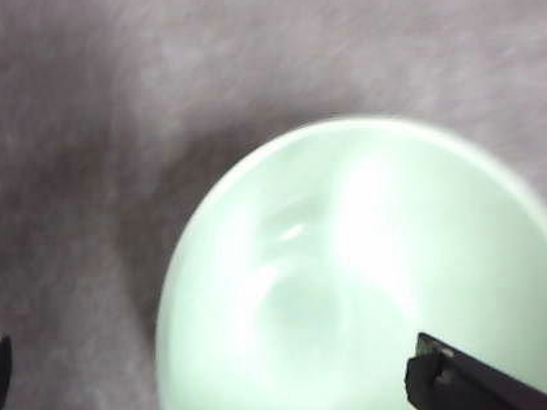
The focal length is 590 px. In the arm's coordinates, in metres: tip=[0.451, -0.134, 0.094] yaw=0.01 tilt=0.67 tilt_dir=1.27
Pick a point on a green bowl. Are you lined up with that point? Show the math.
Green bowl: pixel (362, 234)
Going straight down, the gripper lands at: (185, 364)
Offset right in the picture ≈ 0.070 m
Offset up in the picture ≈ 0.049 m
Picture right, in the arm's axes = (cos(yaw), sin(yaw)) = (cos(0.01), sin(0.01)) = (1.000, 0.010)
Picture up, in the arm's axes = (-sin(yaw), cos(yaw)) = (-0.010, 1.000)
Move = offset right × picture right + offset up × picture up = 0.070 × (1.000, 0.010) + 0.049 × (-0.010, 1.000) = (0.070, 0.050) m
New position = tip + move = (0.451, -0.134) + (0.070, 0.050) = (0.521, -0.084) m
Length of the move = √(0.070² + 0.050²) = 0.086 m
Lined up (within 0.02 m)? 0.086 ≥ 0.02, so no
